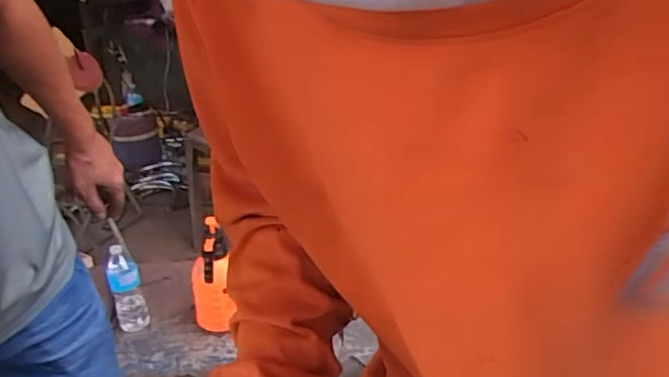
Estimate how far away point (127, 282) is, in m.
1.646
